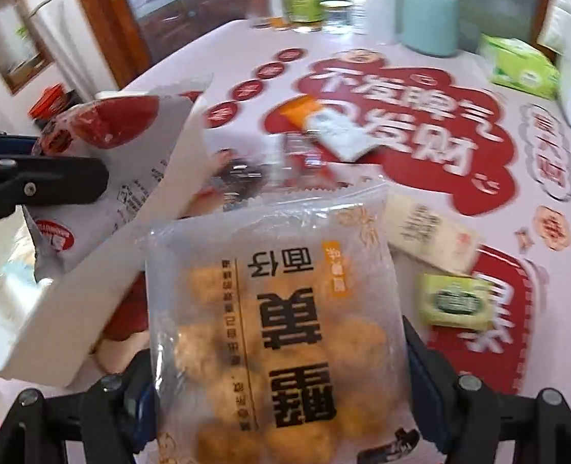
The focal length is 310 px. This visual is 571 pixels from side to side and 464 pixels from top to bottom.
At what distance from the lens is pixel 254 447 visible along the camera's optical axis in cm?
7.3

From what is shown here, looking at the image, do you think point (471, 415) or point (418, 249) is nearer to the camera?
point (471, 415)

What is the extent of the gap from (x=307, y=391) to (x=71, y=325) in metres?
0.226

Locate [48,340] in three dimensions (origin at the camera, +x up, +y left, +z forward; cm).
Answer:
(-8.5, 18.8, 18.4)

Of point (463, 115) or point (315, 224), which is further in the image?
point (463, 115)

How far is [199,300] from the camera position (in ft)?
0.300

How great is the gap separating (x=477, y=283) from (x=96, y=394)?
0.824ft

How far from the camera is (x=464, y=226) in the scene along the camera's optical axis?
26.1cm

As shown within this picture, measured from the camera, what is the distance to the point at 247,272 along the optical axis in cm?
9.4

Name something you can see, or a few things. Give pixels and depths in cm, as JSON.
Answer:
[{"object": "cream packet", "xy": [431, 232], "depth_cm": 24.7}, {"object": "small green packet", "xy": [457, 301], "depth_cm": 20.5}]

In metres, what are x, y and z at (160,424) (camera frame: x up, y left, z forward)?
(-0.057, 0.037, 0.075)

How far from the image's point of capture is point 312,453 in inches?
2.86

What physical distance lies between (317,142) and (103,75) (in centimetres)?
136.4

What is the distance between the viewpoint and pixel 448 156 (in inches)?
12.33

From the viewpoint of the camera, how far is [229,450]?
0.073 m

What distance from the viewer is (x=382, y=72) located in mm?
433

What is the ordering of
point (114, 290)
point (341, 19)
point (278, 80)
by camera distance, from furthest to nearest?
point (341, 19) > point (278, 80) > point (114, 290)

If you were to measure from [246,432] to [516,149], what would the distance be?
16.53 inches
